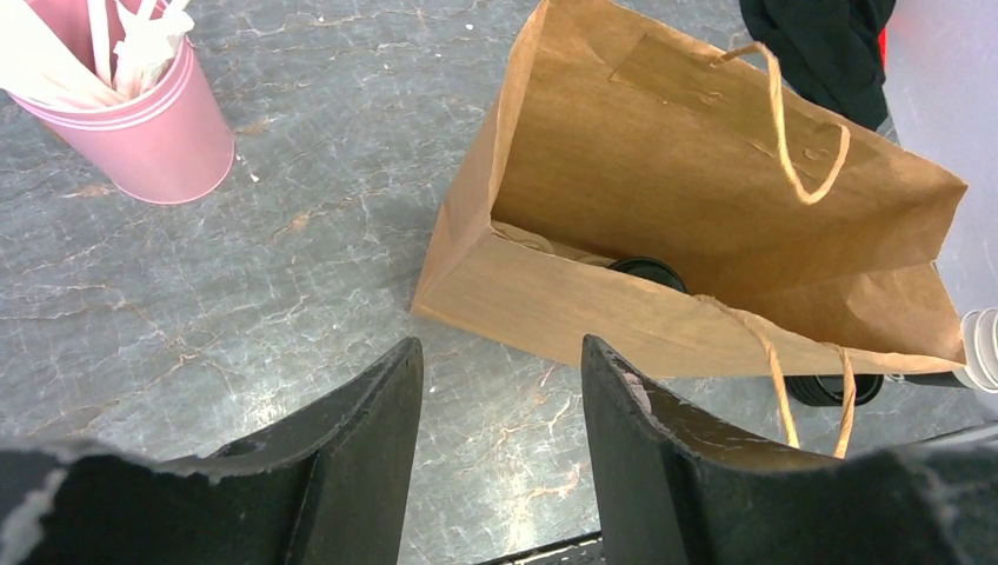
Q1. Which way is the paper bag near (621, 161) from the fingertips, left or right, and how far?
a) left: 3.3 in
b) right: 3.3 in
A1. b

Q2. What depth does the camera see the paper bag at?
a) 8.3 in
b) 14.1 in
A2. b

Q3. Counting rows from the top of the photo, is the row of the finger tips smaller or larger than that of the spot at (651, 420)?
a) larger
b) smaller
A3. b

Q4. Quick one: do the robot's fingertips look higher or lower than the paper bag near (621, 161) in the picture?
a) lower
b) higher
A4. a

